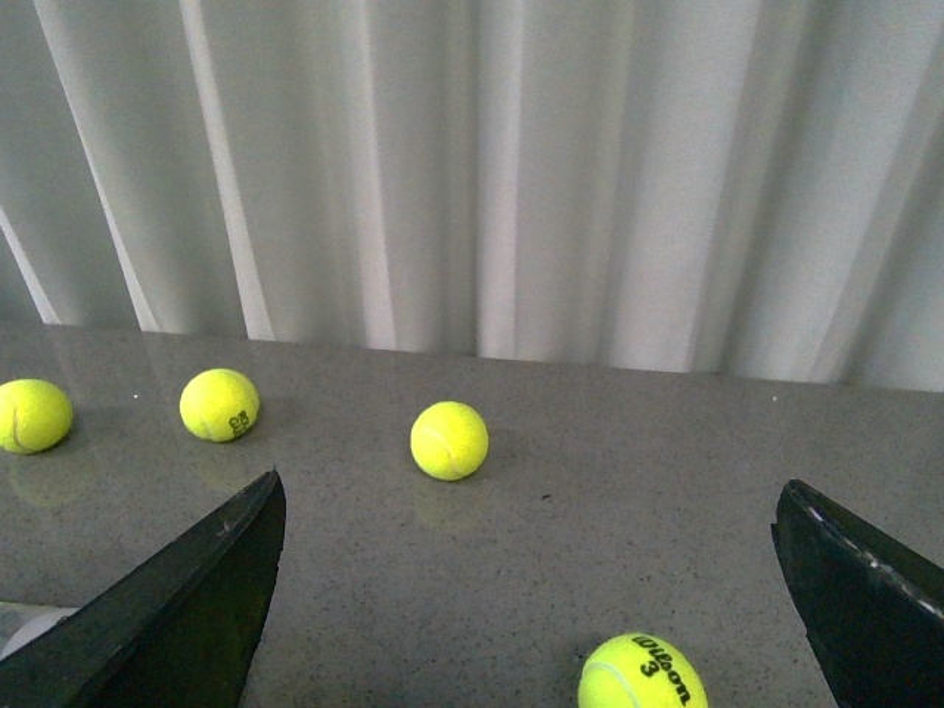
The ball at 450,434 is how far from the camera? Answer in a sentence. From where the picture was taken, the ball at 450,434 is about 50.1 cm away.
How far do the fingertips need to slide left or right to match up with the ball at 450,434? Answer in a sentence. To line the gripper up with the ball at 450,434, it needs to move 2.8 cm to the left.
